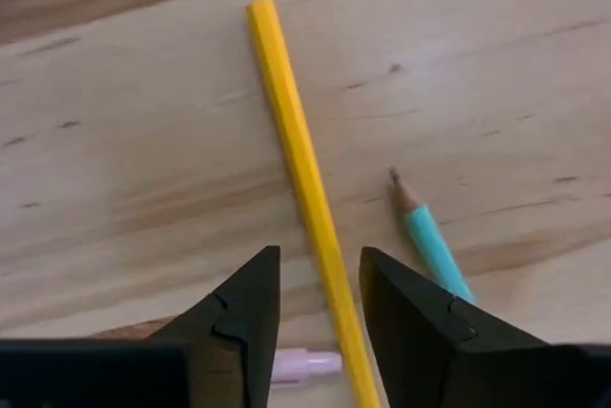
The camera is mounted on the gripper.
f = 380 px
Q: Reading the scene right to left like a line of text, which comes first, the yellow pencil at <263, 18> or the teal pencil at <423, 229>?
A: the teal pencil
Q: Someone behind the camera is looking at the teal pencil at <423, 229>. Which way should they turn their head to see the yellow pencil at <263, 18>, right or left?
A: left
